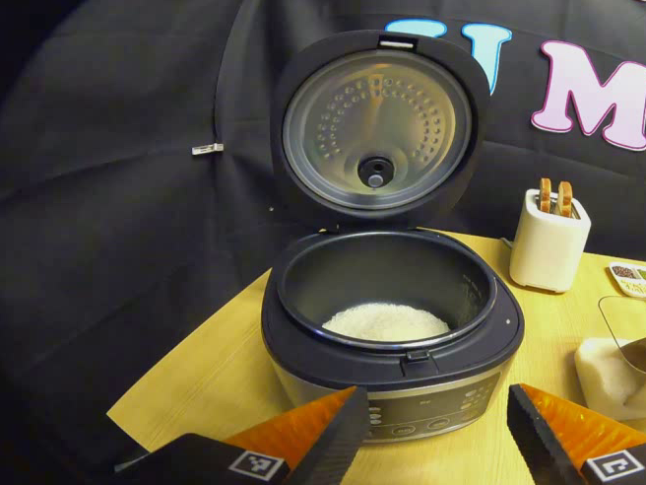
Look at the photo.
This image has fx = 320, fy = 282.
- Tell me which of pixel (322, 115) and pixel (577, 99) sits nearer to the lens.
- Pixel (322, 115)
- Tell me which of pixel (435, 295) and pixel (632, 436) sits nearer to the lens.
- Pixel (632, 436)
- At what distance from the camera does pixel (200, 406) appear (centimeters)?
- 31.3 centimetres
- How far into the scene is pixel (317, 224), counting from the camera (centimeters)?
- 38.6 centimetres
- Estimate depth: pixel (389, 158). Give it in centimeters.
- 34.3 centimetres
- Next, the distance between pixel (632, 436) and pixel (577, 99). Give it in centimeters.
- 83.2 centimetres
